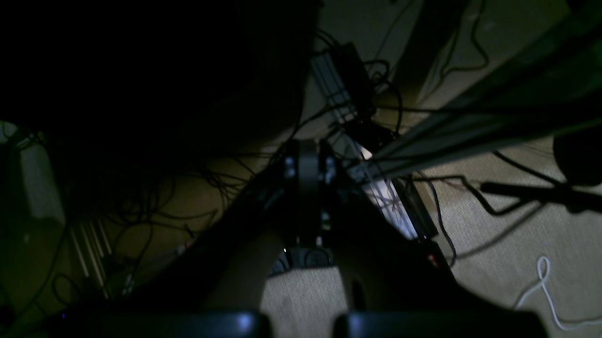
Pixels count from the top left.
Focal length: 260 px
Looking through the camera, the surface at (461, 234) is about 0.716 m away.
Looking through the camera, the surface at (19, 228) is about 0.733 m away.
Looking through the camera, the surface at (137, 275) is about 0.706 m away.
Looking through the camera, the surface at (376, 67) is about 0.778 m away.
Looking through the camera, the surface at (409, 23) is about 0.790 m away.
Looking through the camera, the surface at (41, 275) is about 0.714 m away.
